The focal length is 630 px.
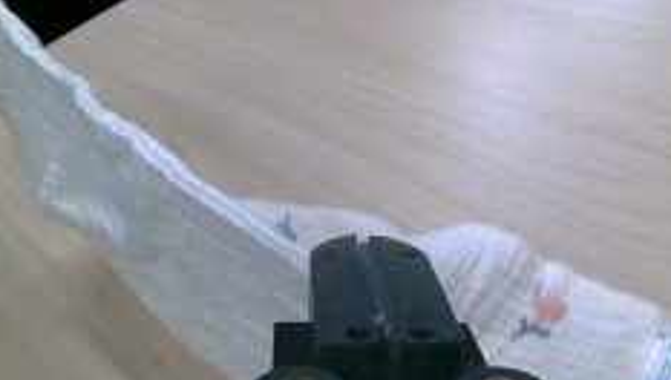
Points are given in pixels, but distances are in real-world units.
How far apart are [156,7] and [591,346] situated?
1.719ft

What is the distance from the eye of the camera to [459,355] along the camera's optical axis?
0.078 meters

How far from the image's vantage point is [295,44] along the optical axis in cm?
50.5

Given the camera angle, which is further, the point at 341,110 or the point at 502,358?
the point at 341,110

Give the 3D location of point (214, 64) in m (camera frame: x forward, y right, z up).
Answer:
(0.511, -0.098, 0.100)

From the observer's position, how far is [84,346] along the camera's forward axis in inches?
12.43

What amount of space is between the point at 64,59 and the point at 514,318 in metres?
0.490

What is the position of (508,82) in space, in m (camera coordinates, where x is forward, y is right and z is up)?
(0.409, 0.108, 0.067)

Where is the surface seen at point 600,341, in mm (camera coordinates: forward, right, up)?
(260, 110, -63)

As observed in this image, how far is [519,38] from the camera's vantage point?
1.455 feet

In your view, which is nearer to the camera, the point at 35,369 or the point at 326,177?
the point at 35,369

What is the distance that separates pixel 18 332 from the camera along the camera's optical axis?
0.334 m

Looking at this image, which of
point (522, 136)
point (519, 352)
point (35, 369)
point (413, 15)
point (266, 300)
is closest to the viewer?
point (266, 300)

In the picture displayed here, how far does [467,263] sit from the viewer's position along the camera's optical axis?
30.2 centimetres

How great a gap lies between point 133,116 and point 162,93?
31 millimetres

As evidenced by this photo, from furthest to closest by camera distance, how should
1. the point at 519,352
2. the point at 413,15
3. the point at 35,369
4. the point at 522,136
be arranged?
the point at 413,15, the point at 522,136, the point at 35,369, the point at 519,352

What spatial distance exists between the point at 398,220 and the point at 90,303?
0.176 m

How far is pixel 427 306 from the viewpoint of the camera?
8.8 centimetres

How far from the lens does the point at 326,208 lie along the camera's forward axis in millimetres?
353

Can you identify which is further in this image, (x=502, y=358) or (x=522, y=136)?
(x=522, y=136)

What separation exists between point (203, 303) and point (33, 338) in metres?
0.188

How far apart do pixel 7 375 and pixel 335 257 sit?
0.277 m

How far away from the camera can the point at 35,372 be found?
1.015 ft
